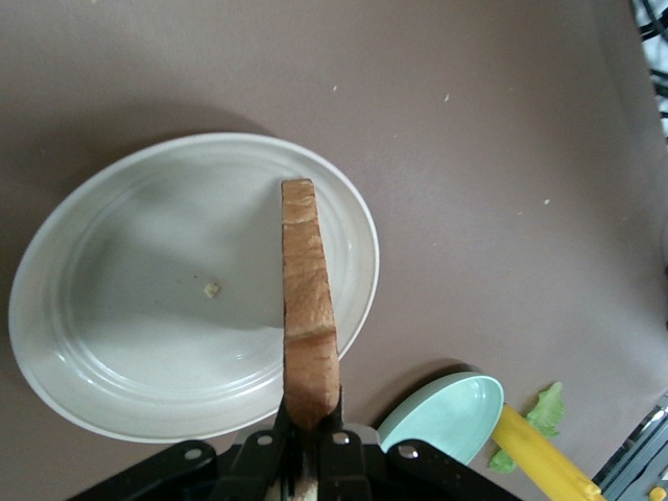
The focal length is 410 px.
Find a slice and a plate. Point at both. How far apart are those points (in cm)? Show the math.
Slice: pixel (308, 304), depth ~ 14.8 cm
Plate: pixel (125, 312), depth ~ 21.9 cm
Gap across the image ~ 10.6 cm
Depth gap = 21.9 - 14.8 = 7.1 cm
Distance = sqrt(gap across the image**2 + depth gap**2) = sqrt(10.6**2 + 7.1**2) = 12.8 cm
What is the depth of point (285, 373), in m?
0.131
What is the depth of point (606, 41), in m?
0.327
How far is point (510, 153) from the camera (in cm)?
33.1
